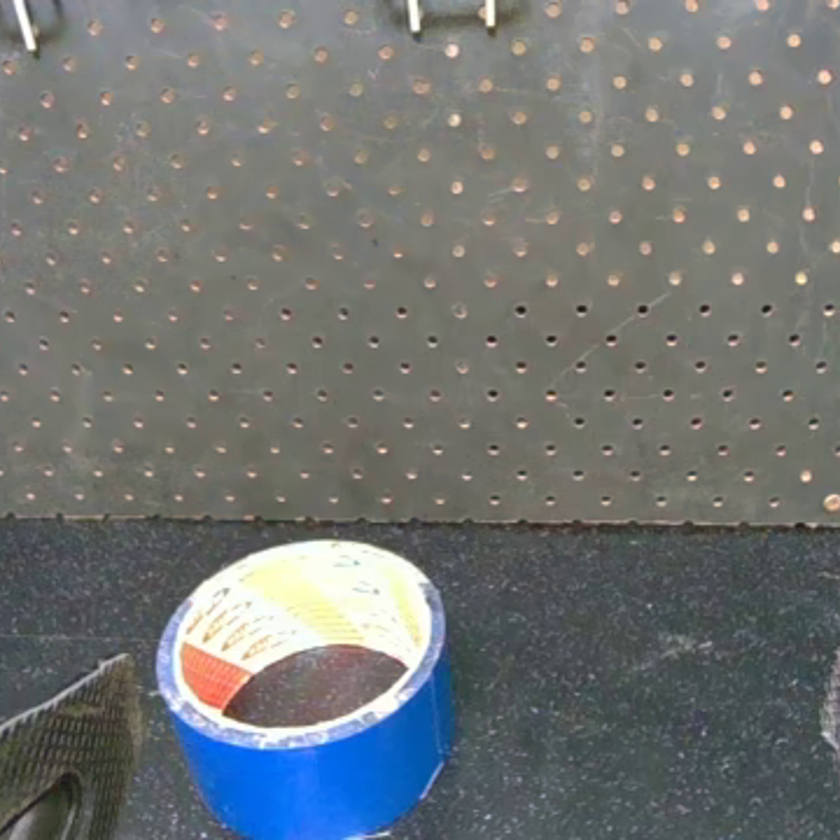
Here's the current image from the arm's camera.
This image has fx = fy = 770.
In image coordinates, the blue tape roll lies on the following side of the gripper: left.
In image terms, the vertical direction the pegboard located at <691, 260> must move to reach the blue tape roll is down.
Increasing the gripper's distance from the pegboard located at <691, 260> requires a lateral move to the left.
